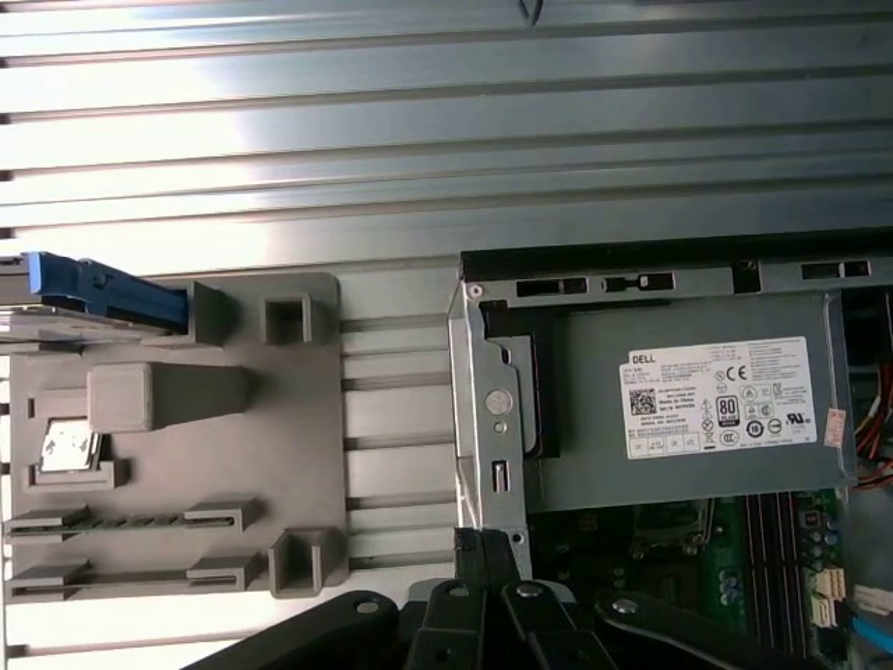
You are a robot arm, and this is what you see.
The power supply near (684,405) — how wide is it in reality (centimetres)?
about 7.7 cm
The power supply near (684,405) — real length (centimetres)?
about 11.8 cm
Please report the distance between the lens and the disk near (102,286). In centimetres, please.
about 24.5 cm
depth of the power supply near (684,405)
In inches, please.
about 8.6 in
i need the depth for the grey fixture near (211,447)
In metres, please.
about 0.363 m
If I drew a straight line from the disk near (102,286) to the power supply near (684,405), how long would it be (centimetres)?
about 25.5 cm
